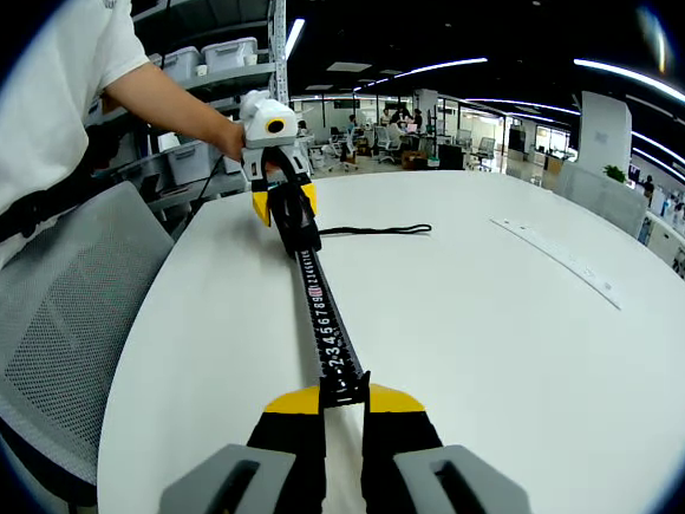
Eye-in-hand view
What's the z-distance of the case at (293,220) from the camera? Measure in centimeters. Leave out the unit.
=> 28
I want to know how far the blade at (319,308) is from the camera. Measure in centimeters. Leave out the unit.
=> 17
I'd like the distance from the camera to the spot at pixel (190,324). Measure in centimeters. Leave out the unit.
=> 21
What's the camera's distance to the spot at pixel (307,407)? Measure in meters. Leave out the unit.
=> 0.08
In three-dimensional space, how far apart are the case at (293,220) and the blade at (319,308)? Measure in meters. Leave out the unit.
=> 0.14
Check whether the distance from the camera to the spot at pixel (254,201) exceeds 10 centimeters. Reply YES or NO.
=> YES
